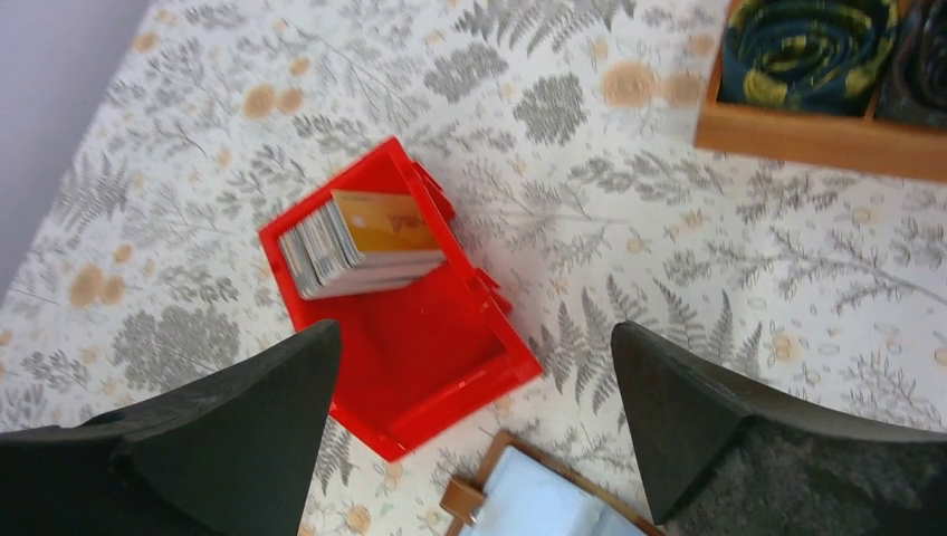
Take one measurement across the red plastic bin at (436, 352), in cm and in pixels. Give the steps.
True span ≈ 18.0 cm
Edges: (319, 190), (457, 421)
Apparent span = √((457 − 319)² + (421 − 190)²) = 269 px
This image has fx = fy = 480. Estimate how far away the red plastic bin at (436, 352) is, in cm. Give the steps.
Depth = focal length × true span ÷ apparent span = 480 × 18.0 ÷ 269 = 32.1 cm
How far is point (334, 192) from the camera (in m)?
0.325
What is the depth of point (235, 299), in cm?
42.9
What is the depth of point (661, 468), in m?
0.106
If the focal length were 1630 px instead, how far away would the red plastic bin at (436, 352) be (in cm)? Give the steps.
Depth = focal length × true span ÷ apparent span = 1630 × 18.0 ÷ 269 = 109.1 cm
